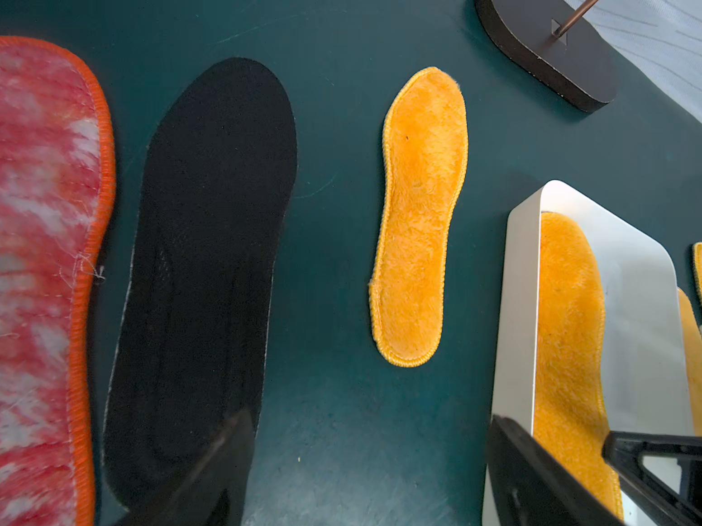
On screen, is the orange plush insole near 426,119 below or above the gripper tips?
Above

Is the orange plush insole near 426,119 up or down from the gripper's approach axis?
Up

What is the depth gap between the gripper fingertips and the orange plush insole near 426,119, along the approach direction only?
21.0 centimetres

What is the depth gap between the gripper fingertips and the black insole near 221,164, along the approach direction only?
12.2 centimetres

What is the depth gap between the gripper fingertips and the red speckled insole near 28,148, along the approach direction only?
9.0 centimetres

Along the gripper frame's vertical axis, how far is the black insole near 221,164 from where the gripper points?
Up 5.6 centimetres

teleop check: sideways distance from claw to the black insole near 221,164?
Left 8.9 centimetres

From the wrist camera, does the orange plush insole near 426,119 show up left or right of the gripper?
Right

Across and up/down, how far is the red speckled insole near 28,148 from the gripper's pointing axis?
Left 16.4 centimetres, up 6.9 centimetres

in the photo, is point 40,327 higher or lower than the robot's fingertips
Higher

